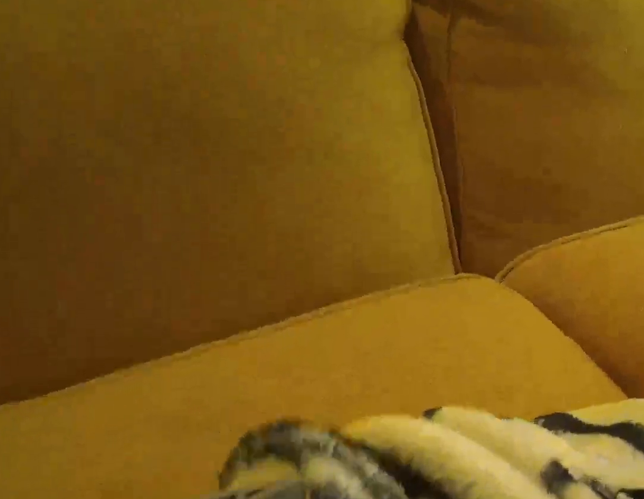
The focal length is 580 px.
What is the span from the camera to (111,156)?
0.351 metres

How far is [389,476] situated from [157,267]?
24.2 centimetres

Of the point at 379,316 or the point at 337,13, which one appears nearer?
the point at 379,316

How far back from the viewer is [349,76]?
416 millimetres

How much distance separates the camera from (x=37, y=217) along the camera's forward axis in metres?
0.339

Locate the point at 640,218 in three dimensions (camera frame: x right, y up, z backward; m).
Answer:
(0.281, 0.034, -0.479)

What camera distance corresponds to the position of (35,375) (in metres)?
0.334

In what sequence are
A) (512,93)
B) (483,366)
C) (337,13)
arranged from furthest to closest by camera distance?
(512,93) → (337,13) → (483,366)

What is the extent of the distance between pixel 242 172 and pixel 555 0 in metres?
0.313

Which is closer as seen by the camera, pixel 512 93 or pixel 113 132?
pixel 113 132

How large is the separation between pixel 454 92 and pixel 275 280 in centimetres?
23.6

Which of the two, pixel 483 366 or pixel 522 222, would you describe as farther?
pixel 522 222

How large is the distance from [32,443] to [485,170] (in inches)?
15.10

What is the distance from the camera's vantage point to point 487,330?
0.344 meters

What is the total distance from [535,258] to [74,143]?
0.323m

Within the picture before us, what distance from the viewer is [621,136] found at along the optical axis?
493 mm

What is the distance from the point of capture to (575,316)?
1.234 ft

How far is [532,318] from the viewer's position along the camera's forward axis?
360 millimetres

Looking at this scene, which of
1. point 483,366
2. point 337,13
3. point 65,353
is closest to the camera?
point 483,366

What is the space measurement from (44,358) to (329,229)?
0.183 m

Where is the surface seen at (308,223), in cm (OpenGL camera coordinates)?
(-1.0, 1.7, -38.9)

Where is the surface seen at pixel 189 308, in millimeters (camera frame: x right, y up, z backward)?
(-79, -34, -360)

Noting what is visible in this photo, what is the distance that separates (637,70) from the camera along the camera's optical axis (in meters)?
0.497
